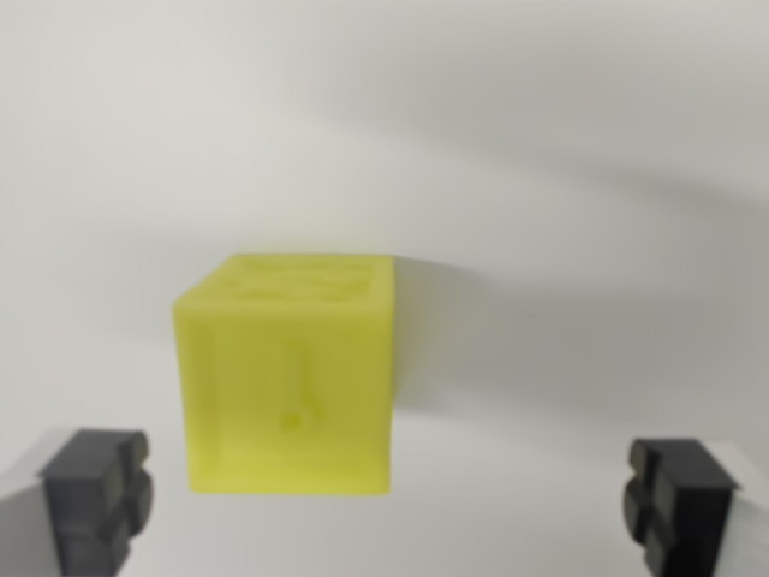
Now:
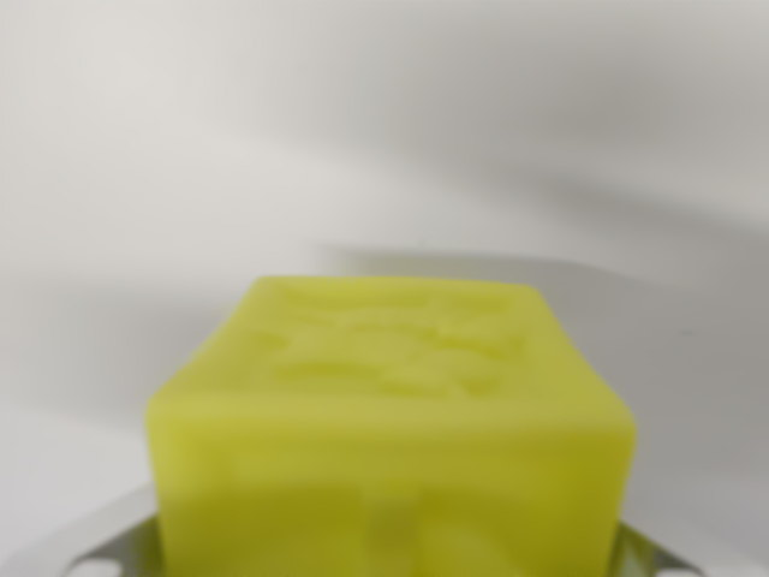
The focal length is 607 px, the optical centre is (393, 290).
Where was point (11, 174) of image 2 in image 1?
[30, 211]
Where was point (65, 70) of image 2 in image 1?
[68, 137]
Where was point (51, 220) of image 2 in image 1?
[60, 243]
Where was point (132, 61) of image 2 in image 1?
[115, 130]
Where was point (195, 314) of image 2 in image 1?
[167, 309]
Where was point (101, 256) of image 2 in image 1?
[97, 269]
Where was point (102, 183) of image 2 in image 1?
[96, 216]
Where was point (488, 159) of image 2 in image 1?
[374, 191]
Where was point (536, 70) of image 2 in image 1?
[402, 128]
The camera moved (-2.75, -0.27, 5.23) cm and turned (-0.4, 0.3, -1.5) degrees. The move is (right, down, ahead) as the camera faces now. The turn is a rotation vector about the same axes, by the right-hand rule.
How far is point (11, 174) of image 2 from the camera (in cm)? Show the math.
In image 1: (30, 211)
Lens distortion: small
Without the rotation = (30, 211) rotated by (0.4, -0.3, 1.5) degrees = (28, 197)
Shift in y = 197 - 174 = 23 px
Pixels from centre = 197 - 290 = -93 px
Depth = (focal length * move down - pixels from centre * move ahead) / shift = (607 * (-0.27) - (-93) * 5.23) / 23 = (-163.89 - (-486.39)) / 23 = 322.5 / 23 = 14.0 cm
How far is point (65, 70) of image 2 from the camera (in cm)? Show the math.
In image 1: (68, 137)
Lens distortion: small
Without the rotation = (68, 137) rotated by (0.4, -0.3, 1.5) degrees = (67, 124)
Shift in y = 124 - 70 = 54 px
Pixels from centre = 124 - 290 = -166 px
Depth = (focal length * move down - pixels from centre * move ahead) / shift = (607 * (-0.27) - (-166) * 5.23) / 54 = (-163.89 - (-868.18)) / 54 = 704.29 / 54 = 13.0 cm
